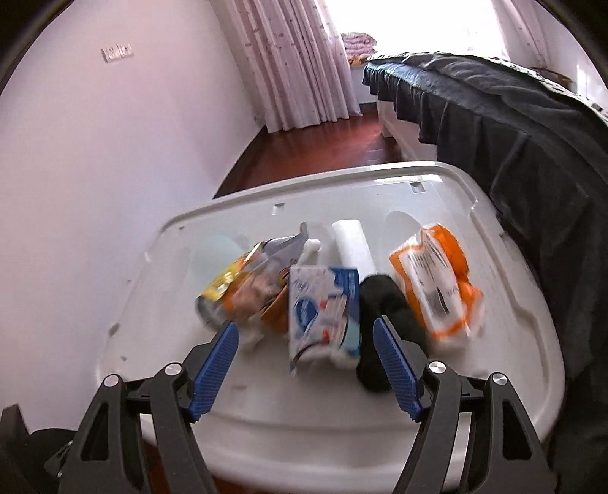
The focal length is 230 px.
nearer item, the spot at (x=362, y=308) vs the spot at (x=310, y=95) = The spot at (x=362, y=308)
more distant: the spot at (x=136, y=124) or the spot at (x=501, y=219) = The spot at (x=136, y=124)
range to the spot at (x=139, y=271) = 15 inches
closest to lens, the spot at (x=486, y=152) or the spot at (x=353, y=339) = The spot at (x=353, y=339)
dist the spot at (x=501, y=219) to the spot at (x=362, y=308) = 9 inches
